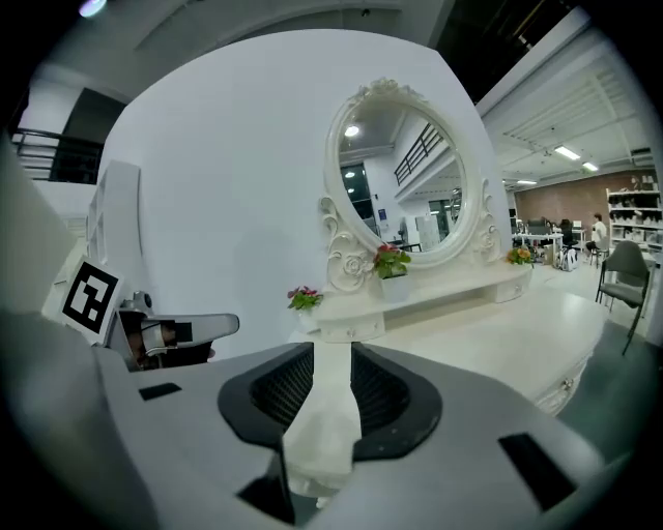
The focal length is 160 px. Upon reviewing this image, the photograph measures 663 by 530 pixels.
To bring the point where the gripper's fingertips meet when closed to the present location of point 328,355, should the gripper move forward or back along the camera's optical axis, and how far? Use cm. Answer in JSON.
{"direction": "forward", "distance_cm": 24.8}

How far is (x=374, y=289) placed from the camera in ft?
1.589

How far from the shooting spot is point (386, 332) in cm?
39.4

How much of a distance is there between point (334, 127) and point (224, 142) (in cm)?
46.4

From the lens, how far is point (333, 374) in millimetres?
294

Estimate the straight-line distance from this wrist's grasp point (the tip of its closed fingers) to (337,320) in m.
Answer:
0.283

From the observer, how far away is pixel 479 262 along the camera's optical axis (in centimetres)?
42.5

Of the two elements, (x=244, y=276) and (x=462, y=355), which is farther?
(x=244, y=276)

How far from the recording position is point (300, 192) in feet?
1.621

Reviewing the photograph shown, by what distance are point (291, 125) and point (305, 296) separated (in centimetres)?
60.7

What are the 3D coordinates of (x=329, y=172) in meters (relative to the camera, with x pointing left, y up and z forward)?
(0.009, 0.282, 0.436)

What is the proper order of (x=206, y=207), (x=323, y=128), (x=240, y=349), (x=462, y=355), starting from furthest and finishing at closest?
1. (x=240, y=349)
2. (x=206, y=207)
3. (x=323, y=128)
4. (x=462, y=355)

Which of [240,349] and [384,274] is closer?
[384,274]

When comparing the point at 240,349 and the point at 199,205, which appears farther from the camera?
the point at 240,349

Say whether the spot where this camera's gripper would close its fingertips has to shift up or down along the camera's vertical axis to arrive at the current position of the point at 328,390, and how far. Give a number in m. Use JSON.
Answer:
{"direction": "down", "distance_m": 0.190}

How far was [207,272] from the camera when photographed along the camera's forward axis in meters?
0.561

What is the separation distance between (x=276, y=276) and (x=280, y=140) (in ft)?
1.643

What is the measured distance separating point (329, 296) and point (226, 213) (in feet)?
1.637

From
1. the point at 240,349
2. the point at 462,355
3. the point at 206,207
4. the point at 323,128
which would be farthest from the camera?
the point at 240,349

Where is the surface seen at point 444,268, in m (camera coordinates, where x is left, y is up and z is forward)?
(-0.361, -0.013, 0.441)

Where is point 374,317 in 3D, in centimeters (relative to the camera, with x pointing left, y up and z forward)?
(-10.4, -13.1, 37.2)

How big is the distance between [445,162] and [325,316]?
2.167ft

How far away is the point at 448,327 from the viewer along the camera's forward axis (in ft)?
1.107

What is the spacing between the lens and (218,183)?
50.1 cm

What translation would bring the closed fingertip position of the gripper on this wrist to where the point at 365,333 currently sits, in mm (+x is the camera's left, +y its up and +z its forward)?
(-90, -125, 272)

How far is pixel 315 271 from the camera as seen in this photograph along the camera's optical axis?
0.525m

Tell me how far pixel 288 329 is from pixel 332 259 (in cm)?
32.3
